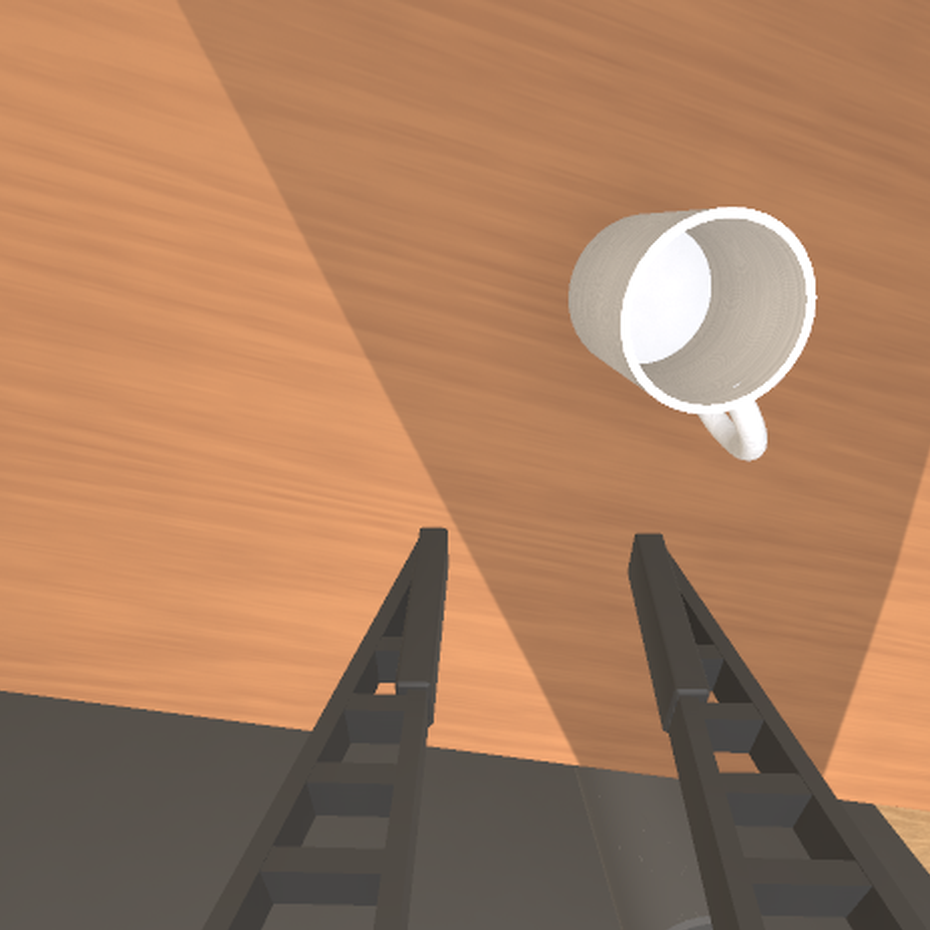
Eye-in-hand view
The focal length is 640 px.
- I need to line up with the surface at (x=15, y=77). How far sideways in inches? Format: JSON Use signs: + is right.
- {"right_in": -7.2}
- State the lateral offset of the mug with respect to the gripper tips. Measure in inches. Format: JSON Count right as positive.
- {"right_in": 3.1}
- I want to know the distance between the gripper fingertips and the surface at (x=372, y=238). Measure in inches. Format: JSON
- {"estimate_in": 7.3}
- How far do the fingertips need to slide left or right to match up with the surface at (x=173, y=507) in inches? Format: JSON Positive means right.
- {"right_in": -6.2}
- How much does the wrist need to advance for the fingertips to be even with the mug in inches? Format: JSON
- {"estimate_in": 7.0}
